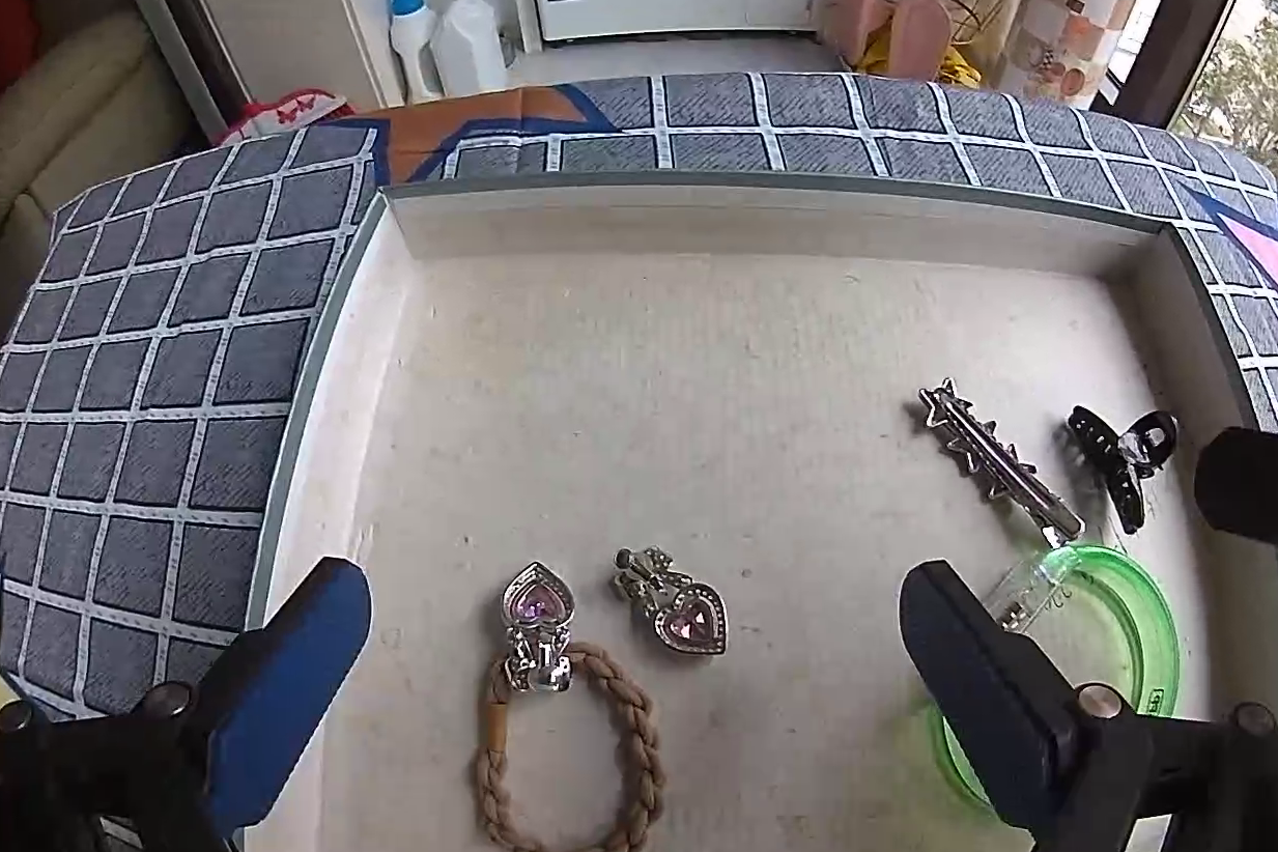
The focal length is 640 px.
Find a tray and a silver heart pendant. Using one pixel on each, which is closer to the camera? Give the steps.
Tray: pixel (543, 370), depth ≈ 19.2 cm
Silver heart pendant: pixel (692, 623), depth ≈ 14.6 cm
Compare the depths: 14.6 < 19.2
Closer to the camera: silver heart pendant
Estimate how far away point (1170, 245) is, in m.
0.173
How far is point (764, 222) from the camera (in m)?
0.198
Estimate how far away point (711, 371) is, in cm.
18.8
